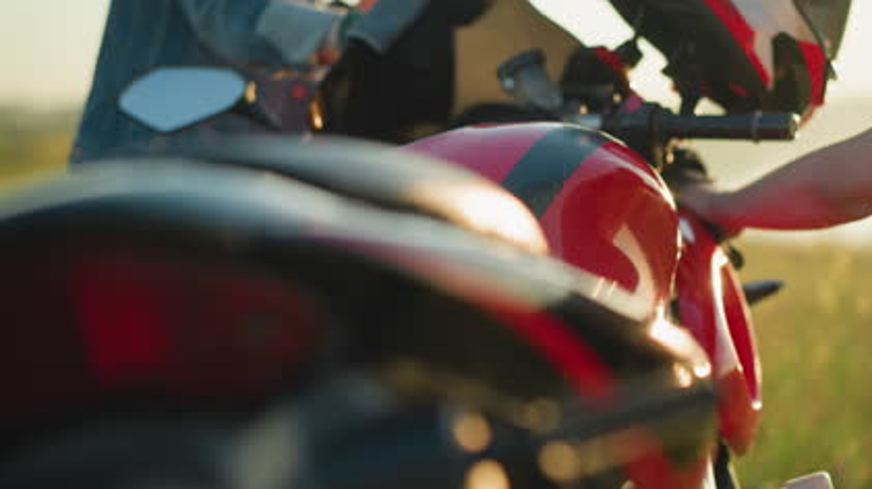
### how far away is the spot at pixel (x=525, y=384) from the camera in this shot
Estimated at 1006 millimeters.

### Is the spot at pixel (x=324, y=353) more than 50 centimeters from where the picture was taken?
Yes

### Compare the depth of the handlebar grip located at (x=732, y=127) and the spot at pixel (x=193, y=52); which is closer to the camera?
It looks like the handlebar grip located at (x=732, y=127) is nearer.

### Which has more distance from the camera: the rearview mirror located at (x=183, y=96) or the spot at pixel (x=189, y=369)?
I'd go with the rearview mirror located at (x=183, y=96).

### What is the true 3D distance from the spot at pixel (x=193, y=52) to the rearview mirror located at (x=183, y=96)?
It's about 340 millimeters.

